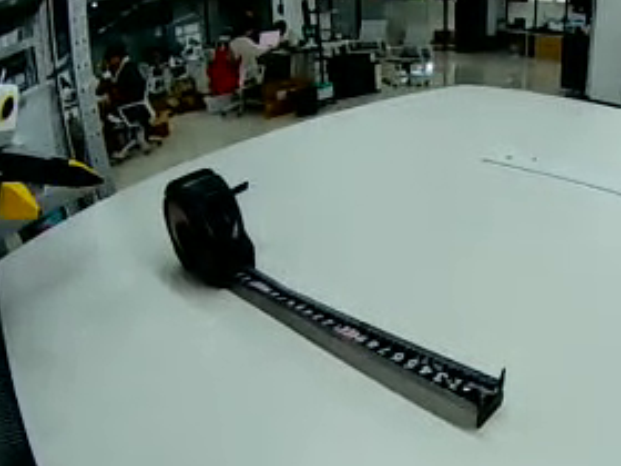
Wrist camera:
Question: Report the depth value at the case at pixel (x=209, y=223).
[a] 36.8cm
[b] 20.7cm
[c] 116.5cm
[d] 65.5cm
Answer: a

Question: How far off is pixel (x=322, y=198) from whoever took this picture?
[a] 107.5cm
[b] 52.3cm
Answer: b

Question: Depth estimate for pixel (x=444, y=109), please.
[a] 63.7cm
[b] 129.0cm
[c] 90.7cm
Answer: c

Question: Guess how far pixel (x=222, y=85) is from the lens.
[a] 502.3cm
[b] 235.6cm
Answer: a

Question: Estimate depth: pixel (x=156, y=45).
[a] 629.8cm
[b] 921.4cm
Answer: a

Question: How far away from the viewer does pixel (x=364, y=63) sit?
[a] 1003.7cm
[b] 518.3cm
Answer: b

Question: Kindly provide the distance between the case at pixel (x=209, y=223) and pixel (x=331, y=396).
[a] 9.6cm
[b] 17.9cm
Answer: b

Question: Depth estimate for pixel (x=251, y=413), please.
[a] 11.4cm
[b] 24.8cm
[c] 54.0cm
[d] 5.3cm
Answer: b

